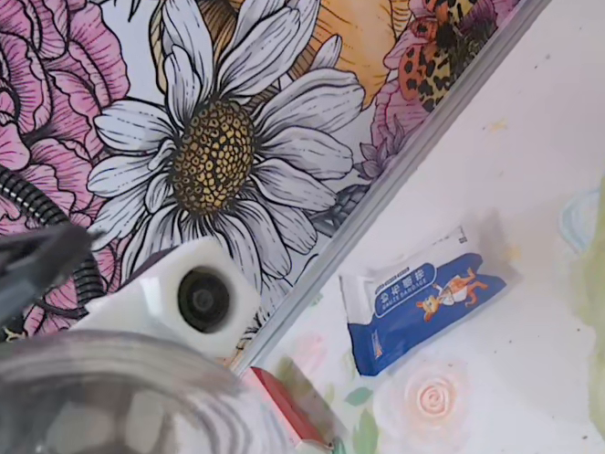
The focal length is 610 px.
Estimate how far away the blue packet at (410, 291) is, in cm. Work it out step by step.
True size: about 12.9 cm
Edge pixels: (348, 332), (479, 247)
Size in pixels = sqrt((479 - 348)^2 + (332 - 247)^2) = 156 px
Distance from the camera = focal length * true size / size in pixels = 610 * 12.9 / 156 = 50.4 cm
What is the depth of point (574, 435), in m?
0.43
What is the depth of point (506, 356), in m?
0.47
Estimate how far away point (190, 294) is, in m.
0.23
